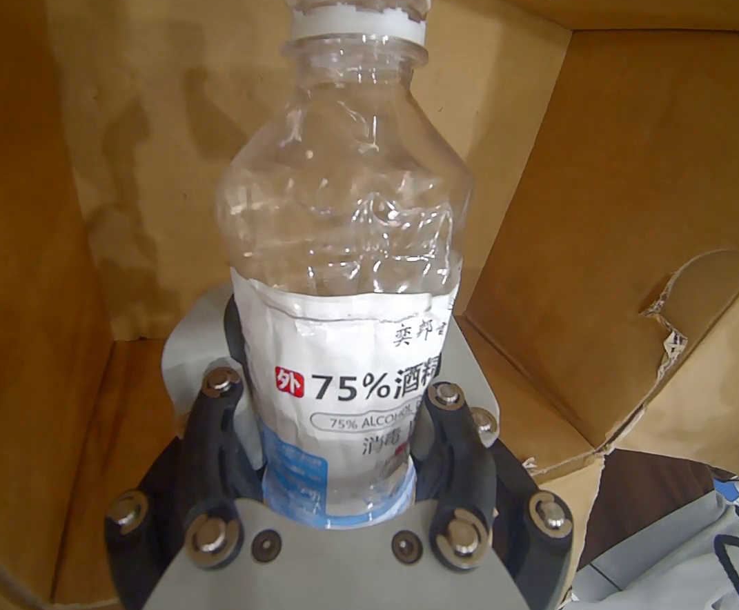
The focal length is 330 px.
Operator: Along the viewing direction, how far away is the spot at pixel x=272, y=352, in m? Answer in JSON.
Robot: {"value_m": 0.073}
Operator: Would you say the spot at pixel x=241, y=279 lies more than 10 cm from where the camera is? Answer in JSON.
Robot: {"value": false}
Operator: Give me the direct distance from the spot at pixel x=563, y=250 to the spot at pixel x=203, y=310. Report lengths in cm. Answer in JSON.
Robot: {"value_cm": 23.8}
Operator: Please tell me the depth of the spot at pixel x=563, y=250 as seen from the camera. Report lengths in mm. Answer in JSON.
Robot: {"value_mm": 240}
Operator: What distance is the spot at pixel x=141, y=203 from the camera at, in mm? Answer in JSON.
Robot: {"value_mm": 173}
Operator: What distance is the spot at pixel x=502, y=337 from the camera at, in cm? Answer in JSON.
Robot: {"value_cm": 28.8}
